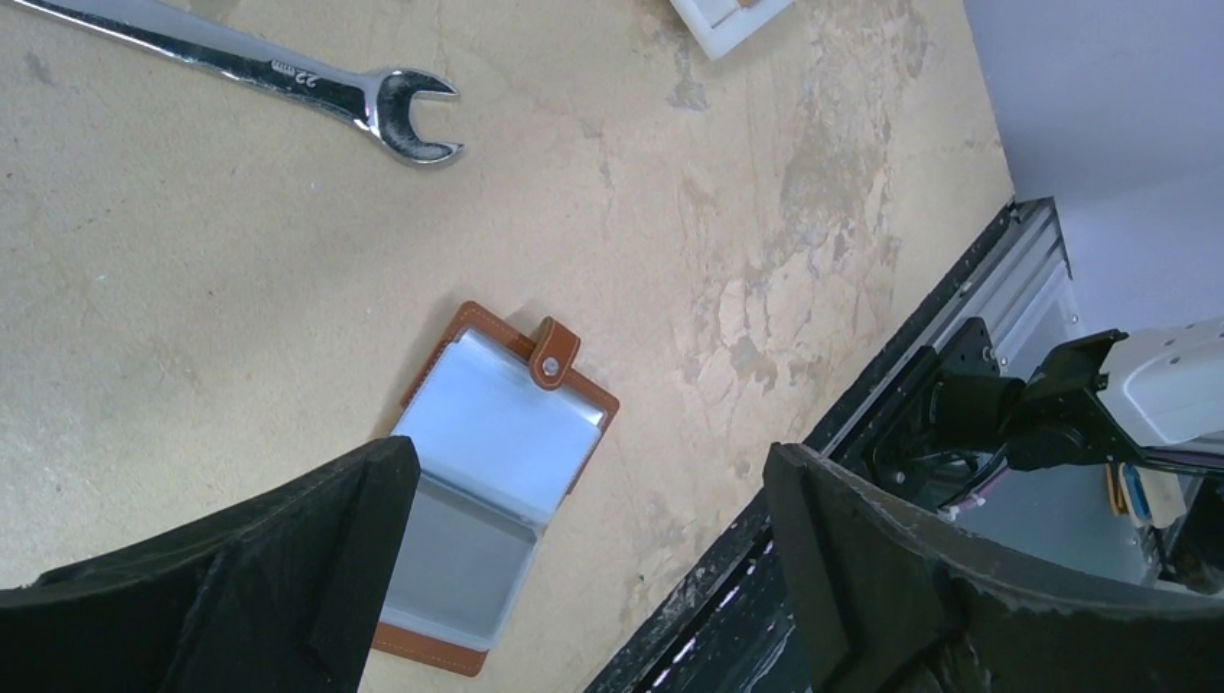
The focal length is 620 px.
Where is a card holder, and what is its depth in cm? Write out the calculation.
Pixel: (507, 415)
Edge pixels: (381, 650), (554, 320)
Span in the image = √((554 − 381)² + (650 − 320)²) = 373 px
True span ≈ 17.0 cm
Depth = focal length × true span ÷ span in the image = 620 × 17.0 ÷ 373 = 28.3 cm
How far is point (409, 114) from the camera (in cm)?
28.2
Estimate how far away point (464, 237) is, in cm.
30.3
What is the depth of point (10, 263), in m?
0.212
